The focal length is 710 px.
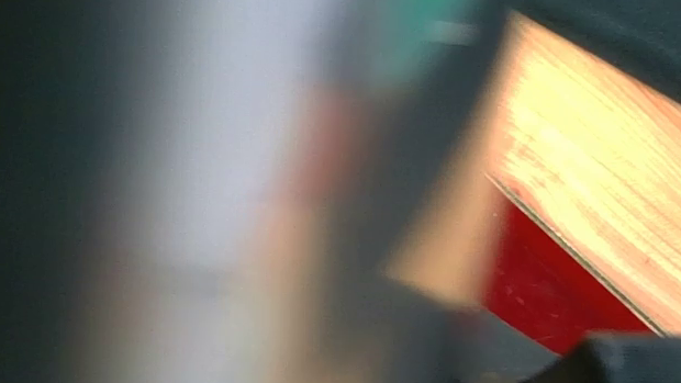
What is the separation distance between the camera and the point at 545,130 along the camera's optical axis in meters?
0.285

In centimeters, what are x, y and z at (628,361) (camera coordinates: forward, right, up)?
(3.5, 1.4, -0.8)

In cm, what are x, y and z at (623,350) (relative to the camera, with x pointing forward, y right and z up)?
(3.6, 1.4, -0.8)

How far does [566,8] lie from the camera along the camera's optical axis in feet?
0.911

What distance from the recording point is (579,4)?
277 mm

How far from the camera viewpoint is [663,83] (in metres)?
0.273

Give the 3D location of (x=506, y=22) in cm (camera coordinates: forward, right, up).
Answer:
(29.3, 6.8, 7.0)

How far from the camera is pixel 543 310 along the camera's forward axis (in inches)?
10.63

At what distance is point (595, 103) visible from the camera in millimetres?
284

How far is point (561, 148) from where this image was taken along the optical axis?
0.283 metres

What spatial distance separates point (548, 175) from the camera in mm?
282

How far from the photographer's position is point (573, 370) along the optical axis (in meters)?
0.035
